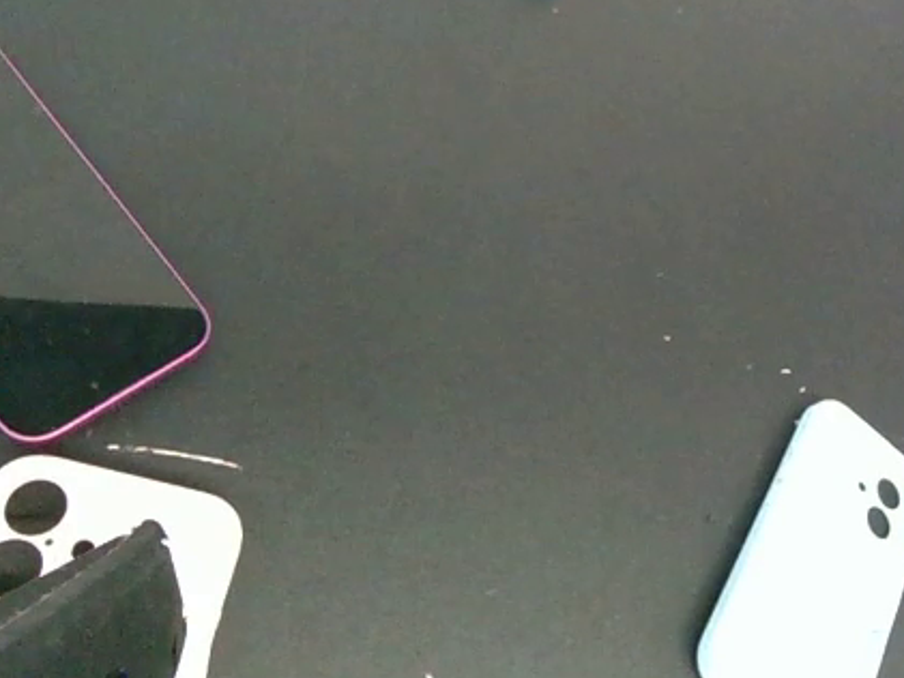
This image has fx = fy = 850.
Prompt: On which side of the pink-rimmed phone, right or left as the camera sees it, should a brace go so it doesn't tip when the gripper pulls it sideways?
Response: right

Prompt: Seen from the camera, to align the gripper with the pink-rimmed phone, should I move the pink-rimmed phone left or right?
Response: right

